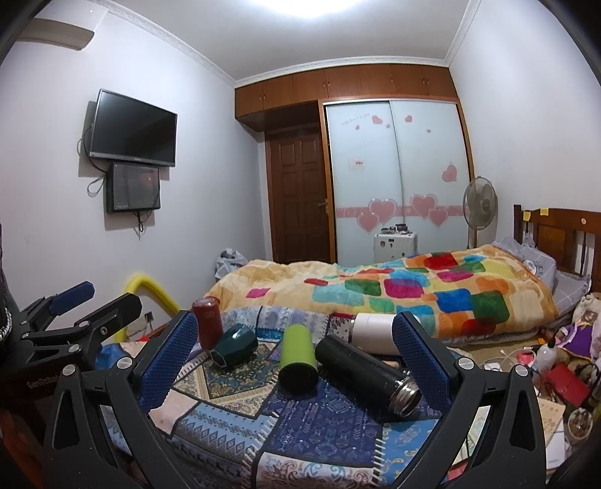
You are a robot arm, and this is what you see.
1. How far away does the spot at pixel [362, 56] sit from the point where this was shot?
~1.77 meters.
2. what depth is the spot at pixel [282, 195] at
~3.01 meters.
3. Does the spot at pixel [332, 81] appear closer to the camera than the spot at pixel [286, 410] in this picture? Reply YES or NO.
NO.
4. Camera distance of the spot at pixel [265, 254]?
~3.12 meters.
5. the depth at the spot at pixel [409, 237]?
~1.70 meters.
